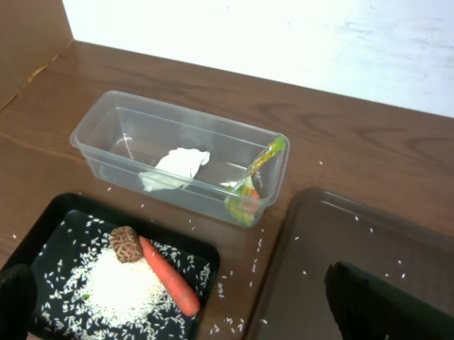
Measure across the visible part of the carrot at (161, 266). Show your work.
Real span ≈ 13.0 cm
Edges: (140, 238), (196, 313)
Apparent span = sqrt((196 - 140)^2 + (313 - 238)^2) = 94 px
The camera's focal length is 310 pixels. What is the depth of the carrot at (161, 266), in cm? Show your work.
Depth = focal length * real span / apparent span = 310 * 13.0 / 94 = 42.9 cm
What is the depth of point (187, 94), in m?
0.669
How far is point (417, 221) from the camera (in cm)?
48.5
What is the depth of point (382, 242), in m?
0.463
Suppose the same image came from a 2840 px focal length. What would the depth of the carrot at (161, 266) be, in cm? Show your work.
Depth = focal length * real span / apparent span = 2840 * 13.0 / 94 = 392.8 cm
